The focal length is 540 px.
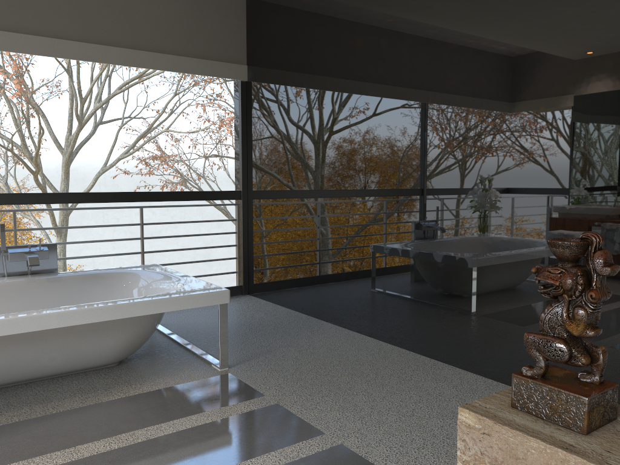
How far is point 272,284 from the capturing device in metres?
5.19

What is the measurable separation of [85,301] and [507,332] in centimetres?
287

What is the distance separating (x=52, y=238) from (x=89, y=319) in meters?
3.47

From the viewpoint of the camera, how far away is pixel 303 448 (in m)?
2.36

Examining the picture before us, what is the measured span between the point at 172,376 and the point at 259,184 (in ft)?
8.11

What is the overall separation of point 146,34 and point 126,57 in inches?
11.9

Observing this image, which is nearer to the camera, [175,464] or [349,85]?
[175,464]

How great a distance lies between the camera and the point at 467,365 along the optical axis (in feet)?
10.9

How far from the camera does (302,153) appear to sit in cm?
467

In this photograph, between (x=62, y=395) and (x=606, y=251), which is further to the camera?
(x=62, y=395)

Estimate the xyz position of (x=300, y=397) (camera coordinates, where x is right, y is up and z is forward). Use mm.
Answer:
(-51, -928, 2924)

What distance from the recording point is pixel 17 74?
12606mm

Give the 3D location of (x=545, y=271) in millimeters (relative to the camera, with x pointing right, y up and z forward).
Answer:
(480, -90, 1094)

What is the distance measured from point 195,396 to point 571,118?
2.45m

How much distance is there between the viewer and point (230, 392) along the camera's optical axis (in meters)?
3.00

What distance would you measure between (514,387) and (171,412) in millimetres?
2061

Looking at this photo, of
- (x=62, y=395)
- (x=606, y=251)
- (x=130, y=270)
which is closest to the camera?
(x=606, y=251)

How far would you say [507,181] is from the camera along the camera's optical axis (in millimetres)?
3029

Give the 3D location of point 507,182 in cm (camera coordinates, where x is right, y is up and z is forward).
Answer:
(112, 25, 303)

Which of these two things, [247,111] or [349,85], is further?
[247,111]

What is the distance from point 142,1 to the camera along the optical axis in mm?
4752

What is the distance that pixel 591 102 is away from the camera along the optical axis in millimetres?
2630

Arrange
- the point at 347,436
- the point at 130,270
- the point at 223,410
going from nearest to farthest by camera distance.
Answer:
the point at 347,436 → the point at 223,410 → the point at 130,270
